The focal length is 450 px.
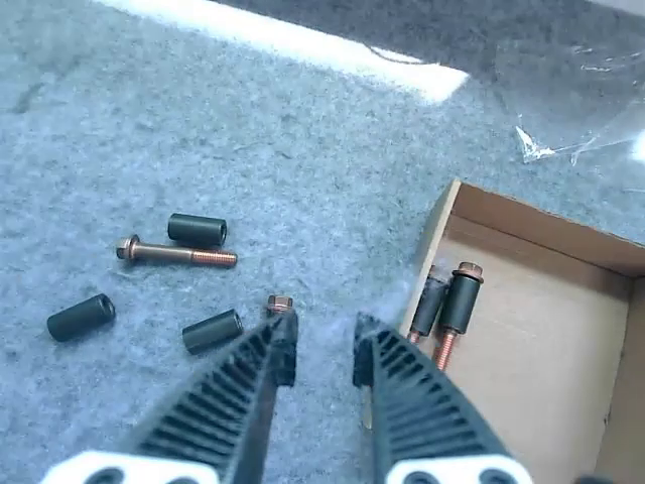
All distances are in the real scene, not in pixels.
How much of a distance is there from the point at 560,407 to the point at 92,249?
12.59 inches

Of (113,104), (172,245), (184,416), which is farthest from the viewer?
(113,104)

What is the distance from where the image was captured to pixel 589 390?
0.949ft

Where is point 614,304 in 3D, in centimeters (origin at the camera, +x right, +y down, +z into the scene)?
(18.7, 4.1, 30.4)

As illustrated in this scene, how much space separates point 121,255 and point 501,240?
25.2 cm

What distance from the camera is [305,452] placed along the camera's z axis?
0.277 metres

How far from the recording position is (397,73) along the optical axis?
1.141ft

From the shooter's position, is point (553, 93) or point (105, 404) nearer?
point (105, 404)

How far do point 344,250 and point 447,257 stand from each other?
7.1cm

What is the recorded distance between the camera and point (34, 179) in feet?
1.033

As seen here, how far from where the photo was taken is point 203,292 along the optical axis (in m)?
0.299

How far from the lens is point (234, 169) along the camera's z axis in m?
0.322

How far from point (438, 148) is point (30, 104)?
0.298m

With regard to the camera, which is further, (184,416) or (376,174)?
(376,174)

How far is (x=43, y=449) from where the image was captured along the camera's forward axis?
0.271 m

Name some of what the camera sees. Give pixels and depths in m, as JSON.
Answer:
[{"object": "cardboard box", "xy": [544, 343], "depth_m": 0.297}]

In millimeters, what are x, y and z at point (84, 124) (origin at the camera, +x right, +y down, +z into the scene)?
(-179, -84, 326)

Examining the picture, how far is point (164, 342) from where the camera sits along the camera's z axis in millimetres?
290
